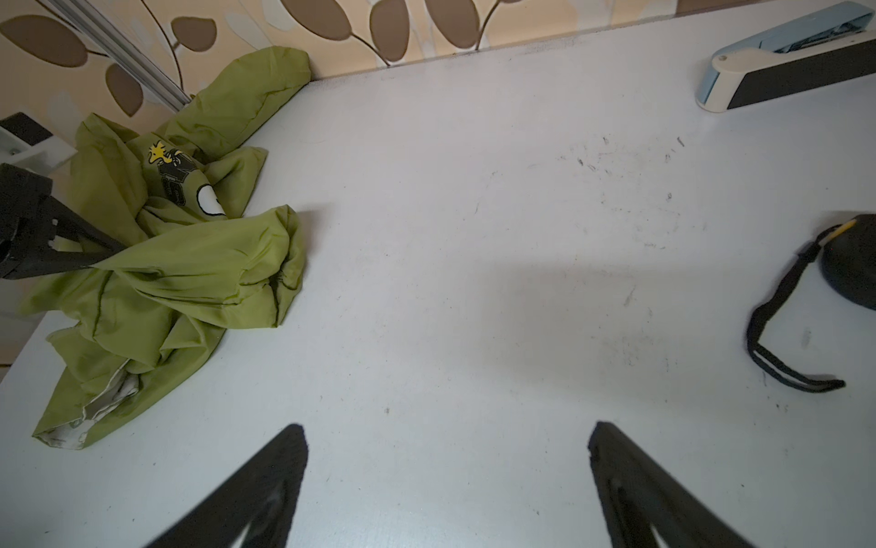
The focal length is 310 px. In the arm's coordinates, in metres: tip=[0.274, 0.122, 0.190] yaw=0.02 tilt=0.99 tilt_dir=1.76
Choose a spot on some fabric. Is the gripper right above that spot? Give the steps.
Fabric: at (205, 275)
Spot straight below the gripper: (500, 444)
Offset right in the image ≈ -0.311 m
Offset up in the image ≈ 0.157 m
Image right, in the arm's axes = (cos(yaw), sin(yaw)) = (cos(0.02), sin(0.02)) = (1.000, 0.020)
Image up, in the arm's axes = (-sin(yaw), cos(yaw)) = (-0.020, 1.000)
Move = offset right × image right + offset up × image up = -0.311 × (1.000, 0.020) + 0.157 × (-0.020, 1.000) = (-0.314, 0.151) m
New position = tip + move = (0.274, 0.122) + (-0.314, 0.151) = (-0.040, 0.273) m
Distance to move = √((-0.314)² + 0.151²) = 0.348 m
Lined up (within 0.02 m)? 0.348 ≥ 0.02, so no
